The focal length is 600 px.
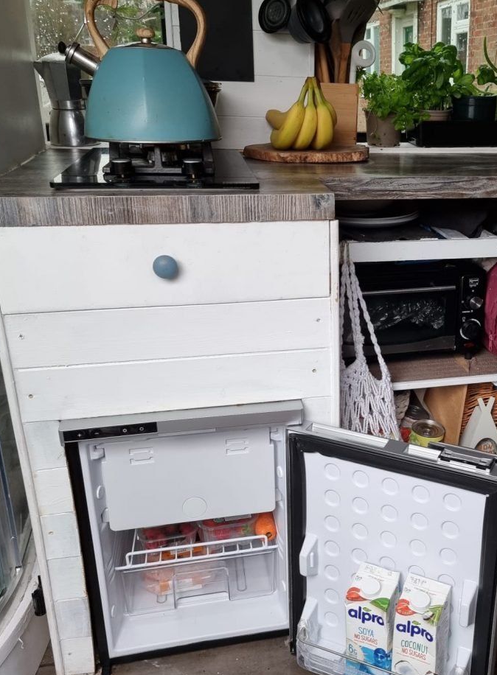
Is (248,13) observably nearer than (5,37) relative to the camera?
No

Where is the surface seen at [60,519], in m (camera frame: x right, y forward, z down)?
(-0.36, 1.15, 0.35)

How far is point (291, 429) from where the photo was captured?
3.67 ft

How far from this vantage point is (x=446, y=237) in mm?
1359

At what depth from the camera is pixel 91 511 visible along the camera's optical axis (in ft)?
3.86

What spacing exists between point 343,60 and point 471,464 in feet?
4.30

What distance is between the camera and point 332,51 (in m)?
1.81

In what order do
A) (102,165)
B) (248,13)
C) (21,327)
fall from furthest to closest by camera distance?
(248,13) → (102,165) → (21,327)

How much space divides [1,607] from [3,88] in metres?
1.12

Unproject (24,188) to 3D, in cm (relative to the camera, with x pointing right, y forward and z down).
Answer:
(-38, 105, -26)

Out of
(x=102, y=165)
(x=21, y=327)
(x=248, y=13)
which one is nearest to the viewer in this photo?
(x=21, y=327)

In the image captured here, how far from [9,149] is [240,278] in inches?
27.2

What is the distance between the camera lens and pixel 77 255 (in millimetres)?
989

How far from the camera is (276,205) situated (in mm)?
1010

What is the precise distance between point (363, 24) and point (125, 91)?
100 centimetres

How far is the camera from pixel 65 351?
1.04 metres

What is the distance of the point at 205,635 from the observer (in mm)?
1317

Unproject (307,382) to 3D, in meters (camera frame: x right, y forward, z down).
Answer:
(0.11, 1.14, 0.08)

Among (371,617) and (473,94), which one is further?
(473,94)

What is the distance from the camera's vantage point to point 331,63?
183 cm

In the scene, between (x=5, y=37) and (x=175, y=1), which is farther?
(x=5, y=37)

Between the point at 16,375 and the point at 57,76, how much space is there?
1.03 m

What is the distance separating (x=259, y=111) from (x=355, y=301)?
0.86 metres
